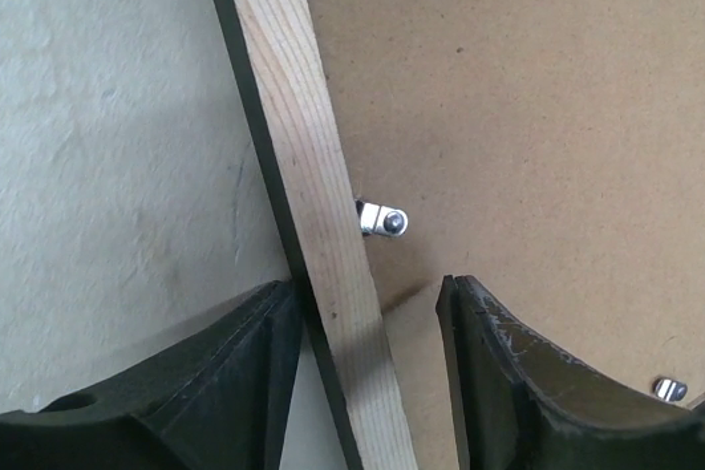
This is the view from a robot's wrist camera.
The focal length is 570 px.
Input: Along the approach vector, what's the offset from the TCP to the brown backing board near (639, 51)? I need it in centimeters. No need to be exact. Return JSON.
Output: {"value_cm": 8}
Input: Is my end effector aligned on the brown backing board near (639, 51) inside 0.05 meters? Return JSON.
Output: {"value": false}
